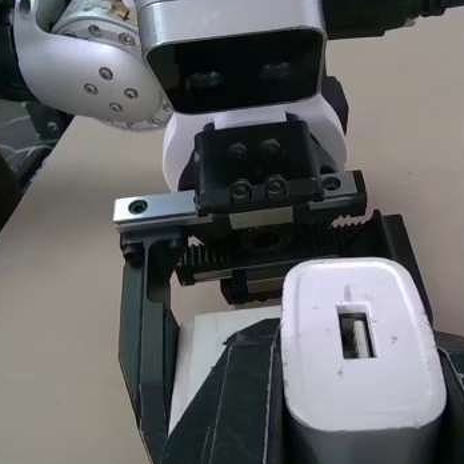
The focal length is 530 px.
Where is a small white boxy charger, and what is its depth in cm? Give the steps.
Pixel: (360, 360)
Opposite edges: (290, 423), (440, 414)
Span in the image = sqrt((440 - 290)^2 + (423 - 414)^2) = 150 px
True span ≈ 2.0 cm
Distance = focal length * true span / span in the image = 530 * 2.0 / 150 = 7.1 cm
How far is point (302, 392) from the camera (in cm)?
7.2
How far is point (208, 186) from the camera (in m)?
0.140
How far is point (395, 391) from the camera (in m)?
0.072
